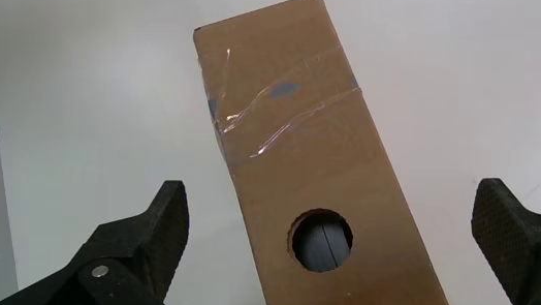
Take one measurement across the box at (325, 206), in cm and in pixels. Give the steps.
True span ≈ 5.2 cm
Edge pixels: (246, 230), (399, 185)
Apparent span = √((399 - 246)² + (230 - 185)²) = 159 px
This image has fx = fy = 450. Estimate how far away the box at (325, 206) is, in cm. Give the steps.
Depth = focal length · true span / apparent span = 450 · 5.2 / 159 = 14.7 cm
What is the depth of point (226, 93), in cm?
16.4
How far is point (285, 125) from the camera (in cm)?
15.8
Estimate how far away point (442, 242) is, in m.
0.390
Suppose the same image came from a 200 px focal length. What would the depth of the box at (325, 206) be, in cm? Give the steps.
Depth = focal length · true span / apparent span = 200 · 5.2 / 159 = 6.5 cm
